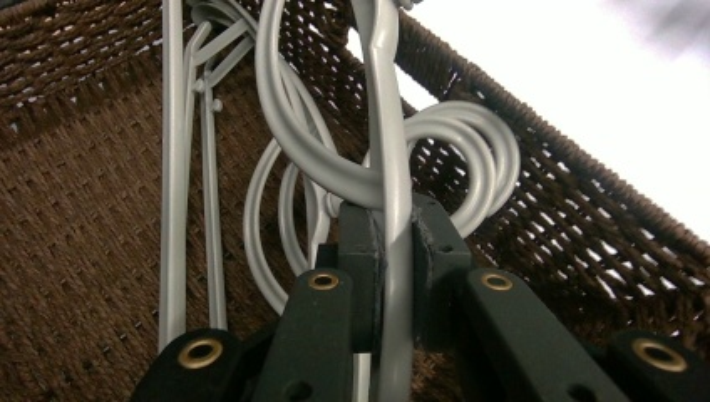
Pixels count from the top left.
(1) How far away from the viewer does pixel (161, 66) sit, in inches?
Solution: 11.5
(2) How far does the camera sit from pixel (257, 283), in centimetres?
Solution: 22.1
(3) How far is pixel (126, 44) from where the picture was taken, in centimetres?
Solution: 27.9
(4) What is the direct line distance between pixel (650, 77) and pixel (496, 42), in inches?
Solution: 6.6
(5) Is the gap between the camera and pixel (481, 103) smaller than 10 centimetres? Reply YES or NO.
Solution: NO
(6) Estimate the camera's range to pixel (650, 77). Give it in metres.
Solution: 0.376
